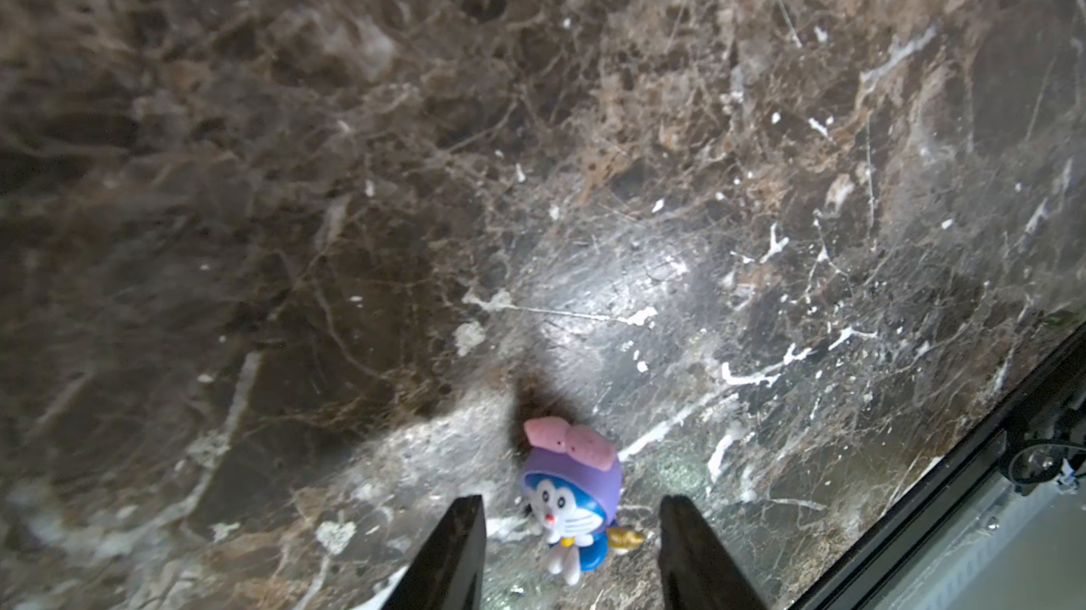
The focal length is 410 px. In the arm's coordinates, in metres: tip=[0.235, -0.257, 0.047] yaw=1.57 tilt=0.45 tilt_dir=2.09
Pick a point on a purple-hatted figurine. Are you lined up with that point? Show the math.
Purple-hatted figurine: at (572, 473)
Where the gripper would land: (538, 450)
Error right in the picture ≈ 0.008 m
Error up in the picture ≈ -0.004 m
Picture right, in the arm's axes = (cos(yaw), sin(yaw)) = (cos(1.57), sin(1.57)) = (0.001, 1.000)
Picture up, in the arm's axes = (-sin(yaw), cos(yaw)) = (-1.000, 0.001)
Move = error right × picture right + error up × picture up = 0.008 × (0.001, 1.000) + (-0.004) × (-1.000, 0.001) = (0.004, 0.008) m
Target = tip + move = (0.235, -0.257) + (0.004, 0.008) = (0.239, -0.249) m
Length of the move = √(0.004² + 0.008²) = 0.009 m
Lined up (within 0.02 m)? 0.009 < 0.02, so yes
